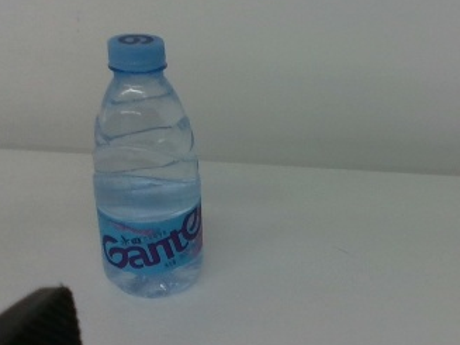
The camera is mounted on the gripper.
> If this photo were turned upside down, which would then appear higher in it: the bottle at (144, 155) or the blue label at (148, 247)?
the blue label
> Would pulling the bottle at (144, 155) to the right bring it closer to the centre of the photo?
yes
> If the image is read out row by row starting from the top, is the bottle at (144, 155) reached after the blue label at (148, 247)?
no
